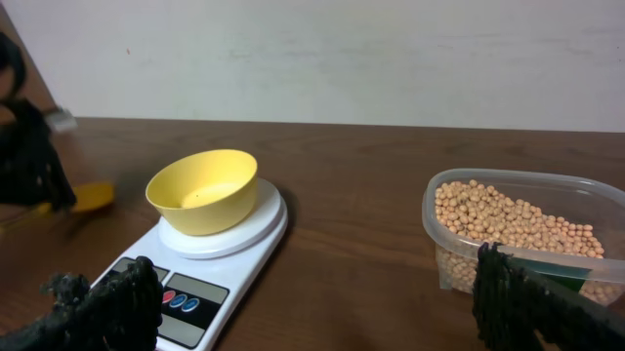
Which vertical direction, in this photo, should the gripper move to put distance between itself and the blue button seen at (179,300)?
Answer:
up
To line the gripper up with the blue button along the image's horizontal axis, should it move left or right?
Answer:
left
In reach or out of reach: with a 20 centimetres straight-line reach from the fingertips, is the scale seen at (207,266) within reach?
Answer:
No.
